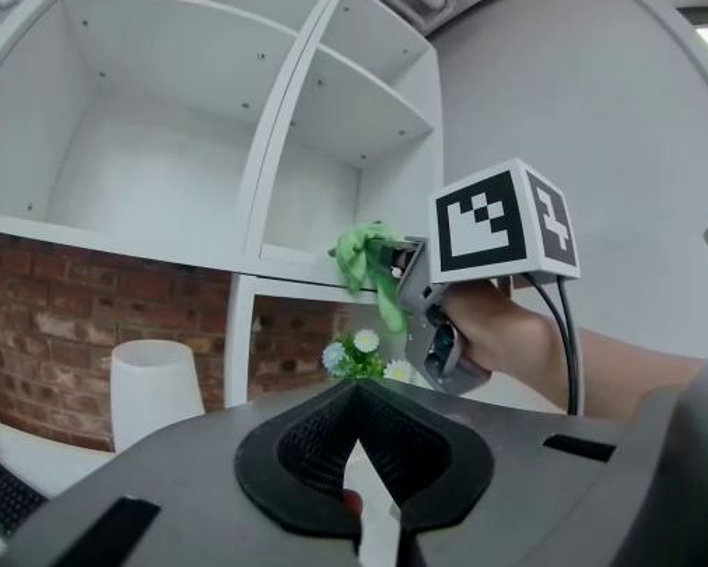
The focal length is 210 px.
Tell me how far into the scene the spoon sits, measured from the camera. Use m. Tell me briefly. I don't see any spoon in this image.
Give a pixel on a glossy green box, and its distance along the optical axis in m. I can't see the glossy green box here.
